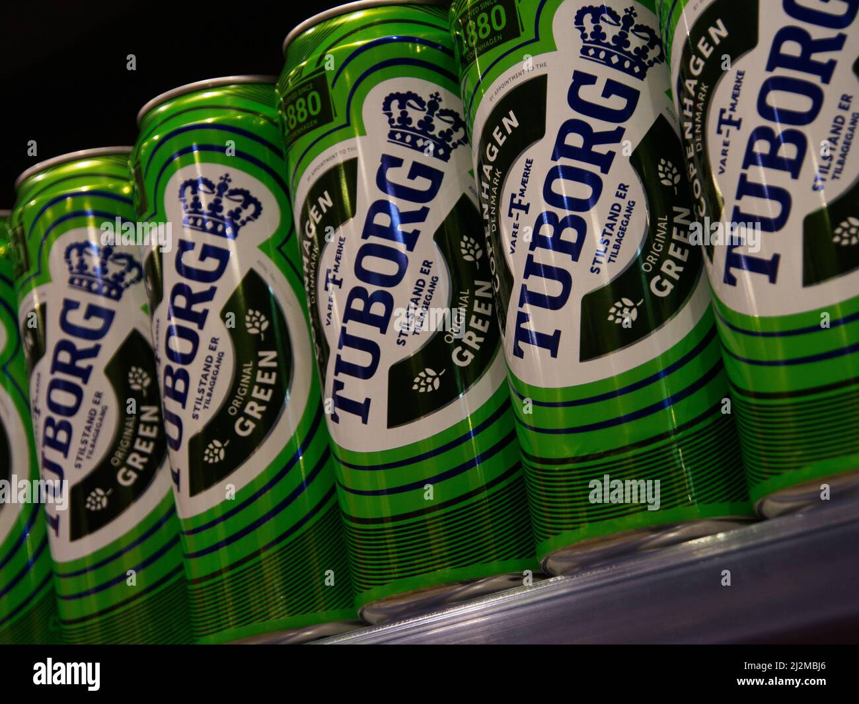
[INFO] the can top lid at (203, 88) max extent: 46 millimetres
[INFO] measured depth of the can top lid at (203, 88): 480 millimetres
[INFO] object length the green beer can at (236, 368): 174 millimetres
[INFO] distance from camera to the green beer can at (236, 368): 455 millimetres
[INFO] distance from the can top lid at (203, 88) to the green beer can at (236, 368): 95 millimetres
